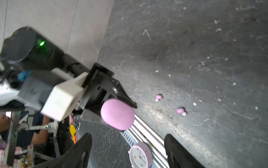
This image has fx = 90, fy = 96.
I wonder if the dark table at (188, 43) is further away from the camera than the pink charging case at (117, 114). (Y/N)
Y

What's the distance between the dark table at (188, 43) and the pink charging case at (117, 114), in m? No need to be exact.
That's roughly 0.31 meters.

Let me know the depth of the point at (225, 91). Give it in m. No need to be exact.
About 0.24 meters.

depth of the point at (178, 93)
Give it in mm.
About 312 millimeters.

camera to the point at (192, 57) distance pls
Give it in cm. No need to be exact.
I'd say 29 centimeters.

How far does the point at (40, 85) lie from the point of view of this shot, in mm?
Roughly 90 millimeters from the viewpoint.

